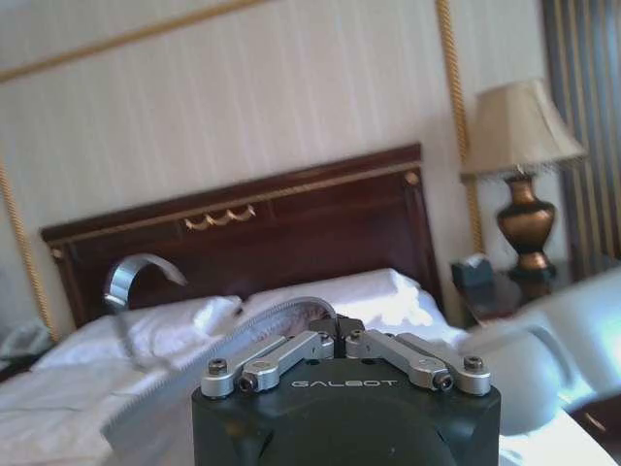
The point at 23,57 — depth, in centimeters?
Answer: Approx. 191.5 centimeters
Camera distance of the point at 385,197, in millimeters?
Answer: Approx. 1713 millimeters
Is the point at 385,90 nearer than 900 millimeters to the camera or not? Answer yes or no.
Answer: No
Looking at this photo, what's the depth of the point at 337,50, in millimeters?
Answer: Approx. 1693 millimeters
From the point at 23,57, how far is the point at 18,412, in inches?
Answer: Approx. 68.2 inches
